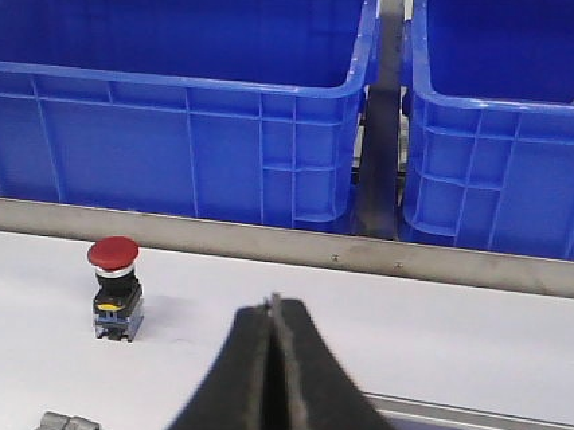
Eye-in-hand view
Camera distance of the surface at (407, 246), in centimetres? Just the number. 59.2
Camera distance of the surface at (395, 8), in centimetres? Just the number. 104.3
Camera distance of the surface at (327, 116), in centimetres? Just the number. 53.3
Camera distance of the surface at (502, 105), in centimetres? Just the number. 50.0
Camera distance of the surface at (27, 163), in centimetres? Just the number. 62.5
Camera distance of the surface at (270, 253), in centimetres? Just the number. 62.3
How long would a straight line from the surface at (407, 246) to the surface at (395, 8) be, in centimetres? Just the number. 57.8
